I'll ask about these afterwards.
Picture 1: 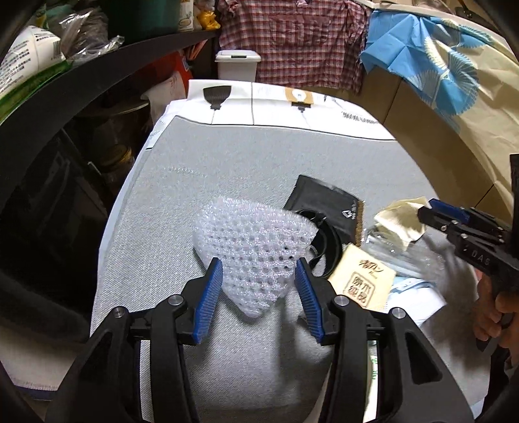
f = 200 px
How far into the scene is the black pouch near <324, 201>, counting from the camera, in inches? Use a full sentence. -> The black pouch near <324, 201> lies at roughly 8.2 in from the camera.
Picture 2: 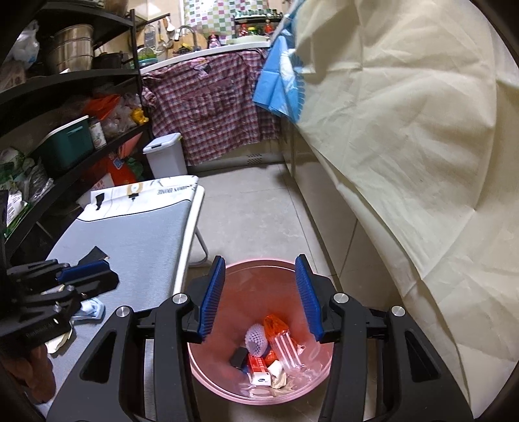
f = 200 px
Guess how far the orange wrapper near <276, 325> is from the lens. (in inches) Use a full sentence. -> In this image, the depth of the orange wrapper near <276, 325> is roughly 16.1 in.
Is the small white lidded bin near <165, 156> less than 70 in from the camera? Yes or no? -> yes
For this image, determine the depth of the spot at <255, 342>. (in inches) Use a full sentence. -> The camera sees the spot at <255, 342> at a depth of 15.3 in.
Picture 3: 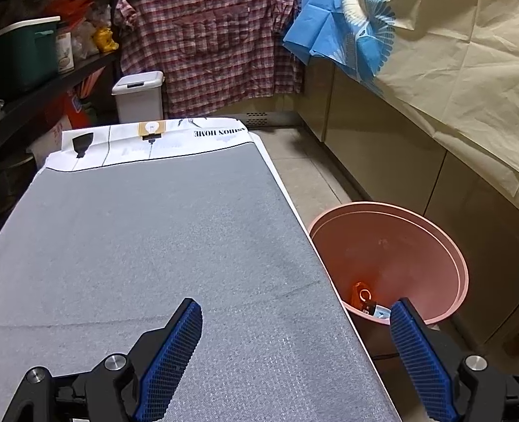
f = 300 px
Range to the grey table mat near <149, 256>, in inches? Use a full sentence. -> In camera coordinates, the grey table mat near <149, 256> has a depth of 13.4 in.
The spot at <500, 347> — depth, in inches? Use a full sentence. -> The camera sees the spot at <500, 347> at a depth of 14.8 in.
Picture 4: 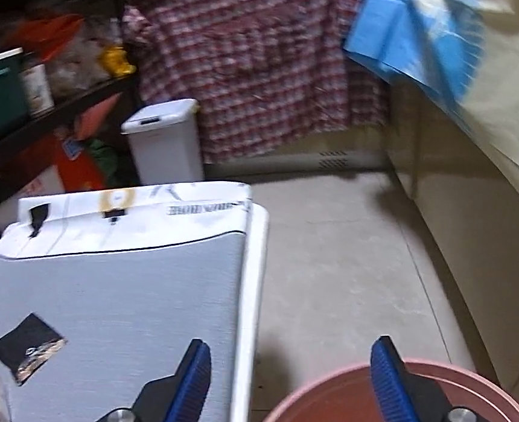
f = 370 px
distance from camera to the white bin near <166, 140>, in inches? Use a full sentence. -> From where the picture was taken, the white bin near <166, 140> is about 40.9 in away.
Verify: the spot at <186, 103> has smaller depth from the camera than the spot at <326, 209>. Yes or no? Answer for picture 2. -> no
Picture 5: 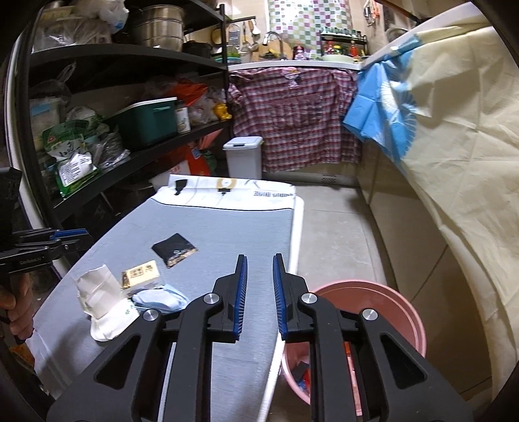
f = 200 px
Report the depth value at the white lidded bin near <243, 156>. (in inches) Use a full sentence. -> The white lidded bin near <243, 156> lies at roughly 42.1 in from the camera.
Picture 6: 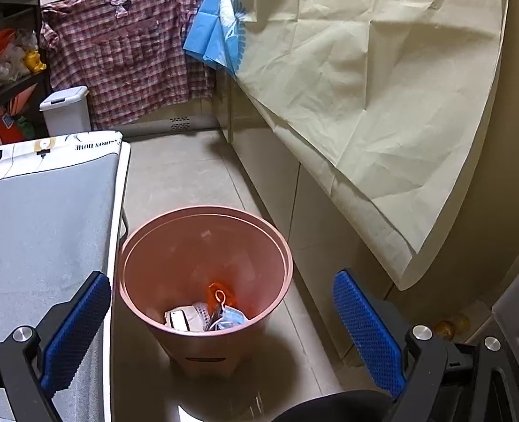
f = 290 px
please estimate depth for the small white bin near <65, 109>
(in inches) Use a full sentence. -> The picture puts the small white bin near <65, 109> at a depth of 36.5 in.
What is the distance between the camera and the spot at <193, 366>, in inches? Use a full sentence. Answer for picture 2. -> The estimated depth of the spot at <193, 366> from the camera is 8.0 in.
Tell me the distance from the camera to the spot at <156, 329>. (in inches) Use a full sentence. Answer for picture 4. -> The z-distance from the camera to the spot at <156, 329> is 12.6 in.
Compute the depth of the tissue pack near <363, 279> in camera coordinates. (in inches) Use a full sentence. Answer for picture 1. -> The distance from the camera to the tissue pack near <363, 279> is 5.2 in.
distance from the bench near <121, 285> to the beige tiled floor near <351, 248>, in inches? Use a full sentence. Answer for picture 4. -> distance from the bench near <121, 285> to the beige tiled floor near <351, 248> is roughly 26.0 in
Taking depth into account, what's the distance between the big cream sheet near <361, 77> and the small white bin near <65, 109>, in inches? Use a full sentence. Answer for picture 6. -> Measured in 3D, the distance from the big cream sheet near <361, 77> to the small white bin near <65, 109> is 45.3 in.
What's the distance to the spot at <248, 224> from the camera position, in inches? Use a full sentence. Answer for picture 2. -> Along the camera's viewing axis, the spot at <248, 224> is 34.2 in out.
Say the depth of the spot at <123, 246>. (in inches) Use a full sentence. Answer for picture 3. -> The spot at <123, 246> has a depth from the camera of 13.8 in.
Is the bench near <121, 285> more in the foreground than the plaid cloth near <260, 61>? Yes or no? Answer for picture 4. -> yes
